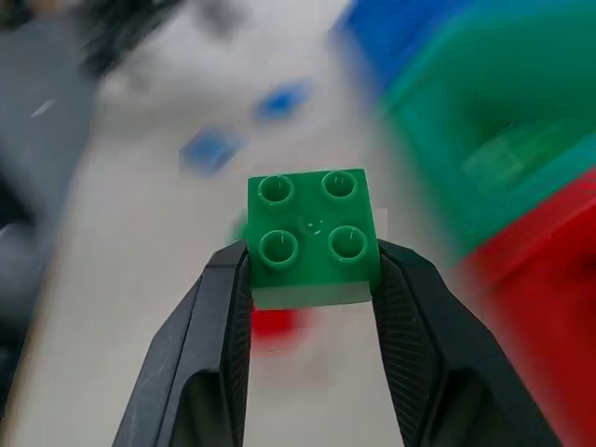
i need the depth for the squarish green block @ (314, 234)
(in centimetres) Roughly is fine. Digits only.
9
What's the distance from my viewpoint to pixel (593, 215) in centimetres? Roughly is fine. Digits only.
12
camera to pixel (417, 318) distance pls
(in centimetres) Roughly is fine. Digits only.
7
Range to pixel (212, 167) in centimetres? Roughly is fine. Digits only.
26
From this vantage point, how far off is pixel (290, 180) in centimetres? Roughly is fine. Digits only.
10
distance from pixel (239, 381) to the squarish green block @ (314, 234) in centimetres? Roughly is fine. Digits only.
4
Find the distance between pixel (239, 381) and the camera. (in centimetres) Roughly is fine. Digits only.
7
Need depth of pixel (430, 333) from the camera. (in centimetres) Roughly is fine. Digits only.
6
